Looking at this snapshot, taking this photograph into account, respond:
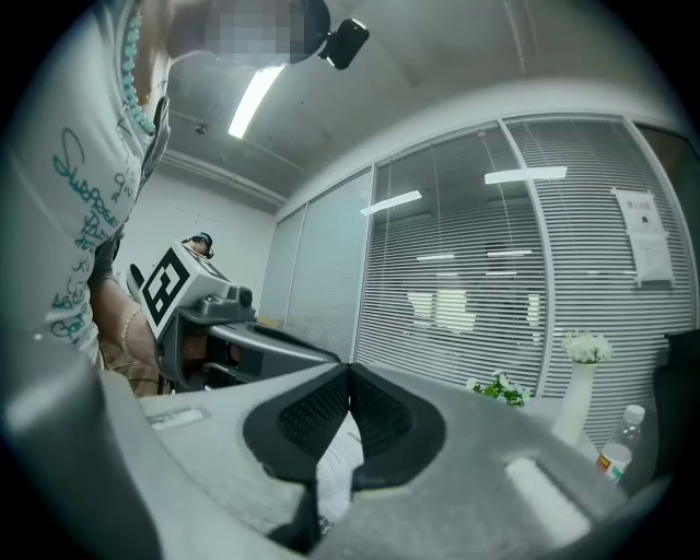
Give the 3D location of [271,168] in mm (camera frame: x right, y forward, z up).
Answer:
(-1674, 2875, 2373)

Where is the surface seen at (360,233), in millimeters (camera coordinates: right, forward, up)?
(75, 1386, 416)

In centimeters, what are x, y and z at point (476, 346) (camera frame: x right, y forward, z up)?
(61.4, 67.1, -31.7)

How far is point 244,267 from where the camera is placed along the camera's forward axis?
268.0 centimetres

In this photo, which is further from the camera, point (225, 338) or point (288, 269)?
point (288, 269)

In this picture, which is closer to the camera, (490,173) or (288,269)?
(490,173)

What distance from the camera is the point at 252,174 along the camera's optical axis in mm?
2676

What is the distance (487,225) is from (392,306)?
0.742 metres

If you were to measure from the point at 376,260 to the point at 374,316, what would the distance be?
1.334 ft

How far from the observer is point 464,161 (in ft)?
2.798

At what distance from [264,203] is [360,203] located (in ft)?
8.624

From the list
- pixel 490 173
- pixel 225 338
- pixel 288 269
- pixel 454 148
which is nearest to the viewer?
pixel 225 338

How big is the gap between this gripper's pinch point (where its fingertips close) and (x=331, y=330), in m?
1.330

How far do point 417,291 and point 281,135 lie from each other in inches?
135.99

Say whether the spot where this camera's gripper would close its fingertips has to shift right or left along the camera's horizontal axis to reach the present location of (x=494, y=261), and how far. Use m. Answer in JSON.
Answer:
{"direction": "right", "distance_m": 0.736}

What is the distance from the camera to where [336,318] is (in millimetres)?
1371

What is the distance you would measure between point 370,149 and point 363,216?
0.927 metres

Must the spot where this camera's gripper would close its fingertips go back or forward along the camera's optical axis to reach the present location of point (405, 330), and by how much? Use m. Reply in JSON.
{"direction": "forward", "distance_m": 0.843}

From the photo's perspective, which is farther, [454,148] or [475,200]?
[454,148]

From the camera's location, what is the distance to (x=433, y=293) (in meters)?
0.881

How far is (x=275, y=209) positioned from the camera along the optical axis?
317.4cm

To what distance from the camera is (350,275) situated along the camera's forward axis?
1.360 m

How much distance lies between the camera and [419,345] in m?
0.869

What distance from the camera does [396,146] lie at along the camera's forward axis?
4.260 feet

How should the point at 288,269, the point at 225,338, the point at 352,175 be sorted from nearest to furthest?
the point at 225,338 → the point at 352,175 → the point at 288,269

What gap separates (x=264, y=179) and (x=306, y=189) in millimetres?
1288

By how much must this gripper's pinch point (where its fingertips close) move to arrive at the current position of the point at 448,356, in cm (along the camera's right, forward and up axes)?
(51.4, 64.1, -33.3)
